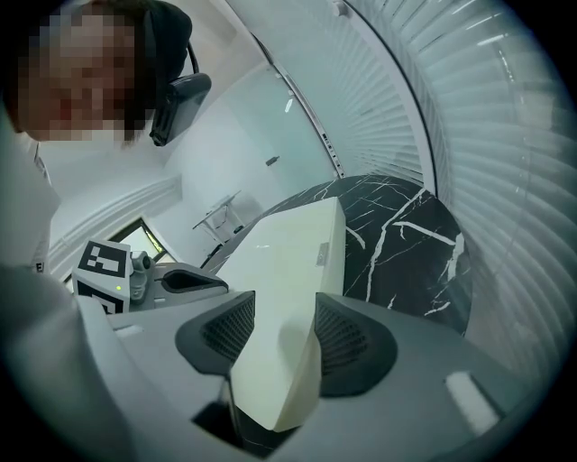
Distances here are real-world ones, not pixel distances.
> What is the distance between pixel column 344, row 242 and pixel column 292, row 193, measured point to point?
2071 mm
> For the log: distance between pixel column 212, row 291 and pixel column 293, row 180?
2120 mm
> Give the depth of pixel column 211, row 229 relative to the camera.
2779 mm
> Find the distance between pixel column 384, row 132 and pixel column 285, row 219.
375 mm
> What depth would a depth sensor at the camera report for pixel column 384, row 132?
290 mm
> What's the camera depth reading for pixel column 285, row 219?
303 mm
